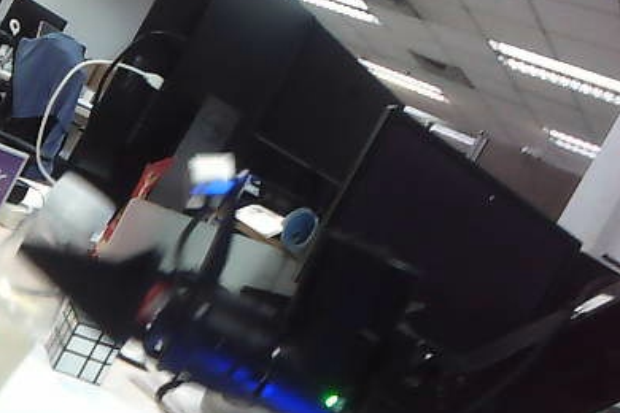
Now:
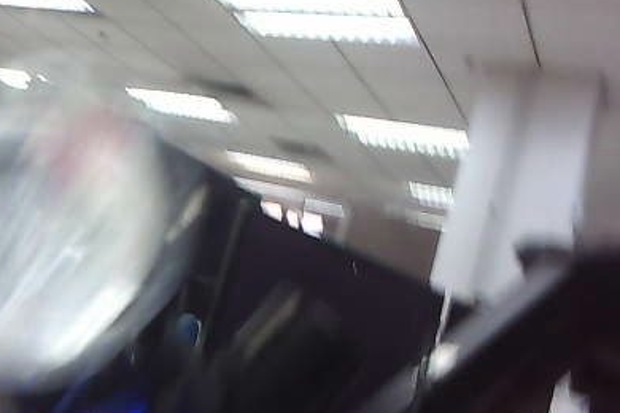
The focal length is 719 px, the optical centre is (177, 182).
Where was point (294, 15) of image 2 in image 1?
out of view
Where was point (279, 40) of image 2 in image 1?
out of view
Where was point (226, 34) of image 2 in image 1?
out of view
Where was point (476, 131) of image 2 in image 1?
out of view
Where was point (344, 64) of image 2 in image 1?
out of view
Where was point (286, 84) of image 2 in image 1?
out of view
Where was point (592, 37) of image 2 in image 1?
out of view
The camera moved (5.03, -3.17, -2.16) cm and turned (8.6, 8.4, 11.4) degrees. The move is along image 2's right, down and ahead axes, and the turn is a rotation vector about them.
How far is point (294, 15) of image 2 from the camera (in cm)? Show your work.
Match in image 1: out of view, so can't triangulate
Estimated depth ≈ 378.1 cm
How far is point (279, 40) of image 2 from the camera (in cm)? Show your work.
Match in image 1: out of view, so can't triangulate
Estimated depth ≈ 416.2 cm
